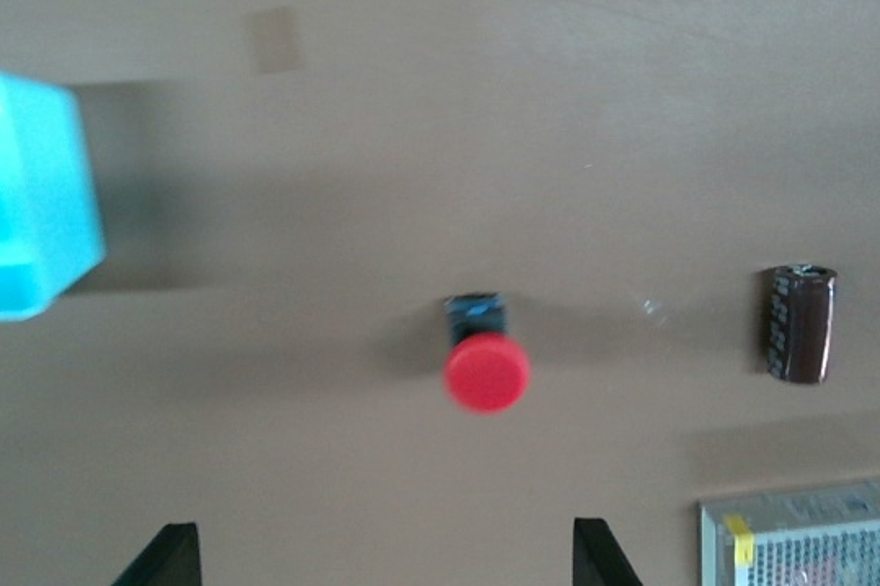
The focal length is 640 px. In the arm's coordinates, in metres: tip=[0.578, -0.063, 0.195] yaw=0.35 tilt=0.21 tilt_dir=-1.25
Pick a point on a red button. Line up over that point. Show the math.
Red button: pixel (487, 366)
Spot straight below the gripper: (412, 301)
Gap right in the picture ≈ 0.035 m
Gap up in the picture ≈ -0.009 m
Picture right, in the arm's axes = (cos(yaw), sin(yaw)) = (cos(0.35), sin(0.35)) = (0.939, 0.343)
Picture up, in the arm's axes = (-sin(yaw), cos(yaw)) = (-0.343, 0.939)
Move = gap right · picture right + gap up · picture up = 0.035 · (0.939, 0.343) + (-0.009) · (-0.343, 0.939) = (0.036, 0.004) m
Target = tip + move = (0.578, -0.063) + (0.036, 0.004) = (0.614, -0.059) m
Length of the move = √(0.036² + 0.004²) = 0.036 m
Lined up before moving (within 0.02 m)? 0.036 ≥ 0.02, so no
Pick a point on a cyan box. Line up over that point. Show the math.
Cyan box: pixel (2, 227)
Spot straight below the gripper: (412, 301)
Gap right in the picture ≈ -0.223 m
Gap up in the picture ≈ 0.046 m
Picture right, in the arm's axes = (cos(yaw), sin(yaw)) = (cos(0.35), sin(0.35)) = (0.939, 0.343)
Picture up, in the arm's axes = (-sin(yaw), cos(yaw)) = (-0.343, 0.939)
Move = gap right · picture right + gap up · picture up = -0.223 · (0.939, 0.343) + 0.046 · (-0.343, 0.939) = (-0.225, -0.033) m
Target = tip + move = (0.578, -0.063) + (-0.225, -0.033) = (0.353, -0.096) m
Length of the move = √((-0.225)² + (-0.033)²) = 0.227 m
Lined up before moving (within 0.02 m)? 0.227 ≥ 0.02, so no
